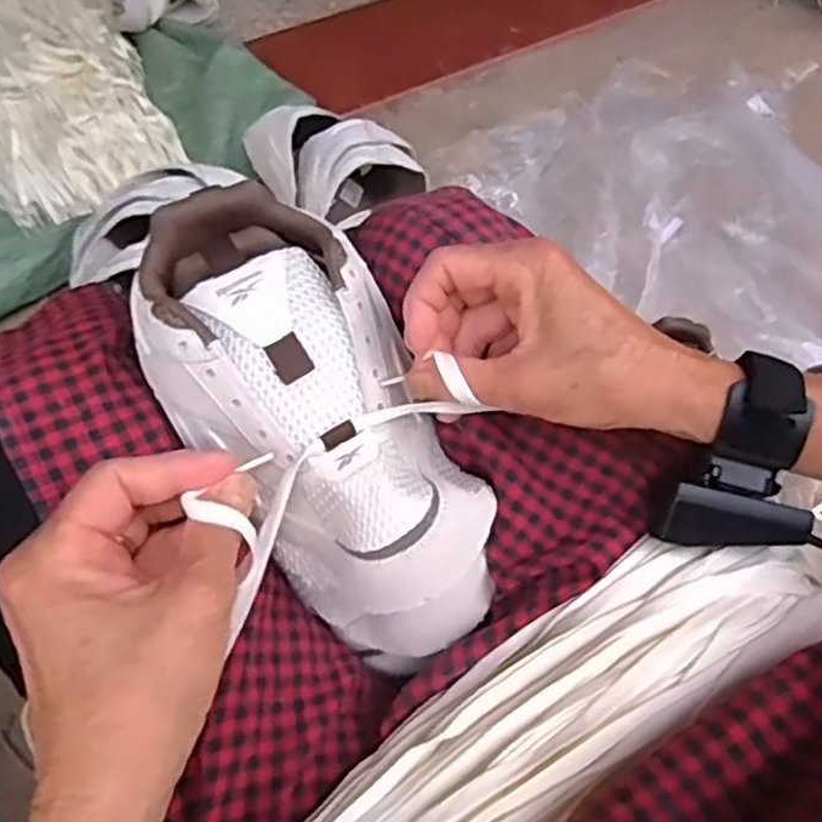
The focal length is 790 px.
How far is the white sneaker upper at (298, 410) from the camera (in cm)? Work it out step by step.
Opposite edges: (190, 196), (441, 651)
Actual span ≈ 24.8 cm
Span in the image = √((441 - 190)² + (651 - 196)²) = 520 px
Depth = focal length · actual span / span in the image = 790 · 24.8 / 520 = 37.7 cm
